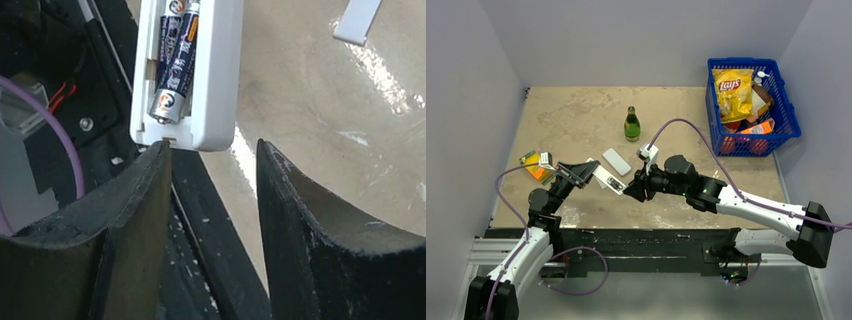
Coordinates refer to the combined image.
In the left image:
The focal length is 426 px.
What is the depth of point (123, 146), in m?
0.40
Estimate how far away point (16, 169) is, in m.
0.44
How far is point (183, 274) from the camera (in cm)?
34.3
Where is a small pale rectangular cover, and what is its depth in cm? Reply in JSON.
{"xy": [361, 9], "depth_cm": 35.1}
